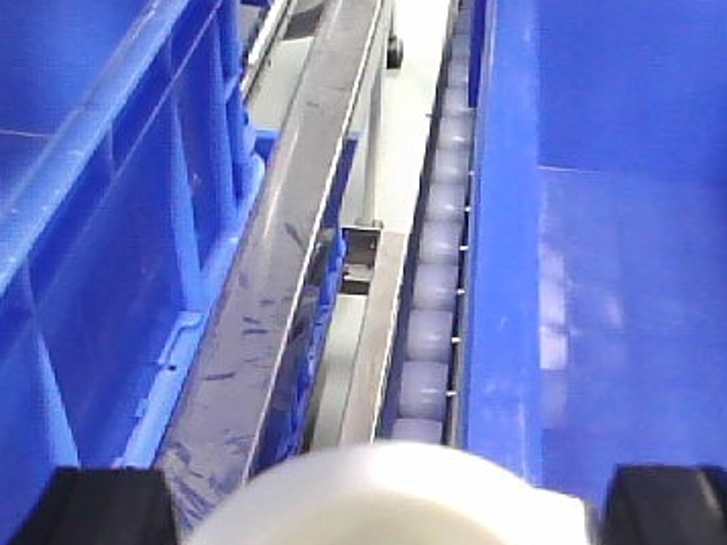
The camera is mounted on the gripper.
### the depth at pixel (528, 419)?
It's roughly 21.8 cm from the lens.

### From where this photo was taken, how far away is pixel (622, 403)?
It's about 43.7 cm away.

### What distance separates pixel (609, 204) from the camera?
I'd say 53.2 cm.

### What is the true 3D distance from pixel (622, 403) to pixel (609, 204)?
Straight line: 13.5 cm.

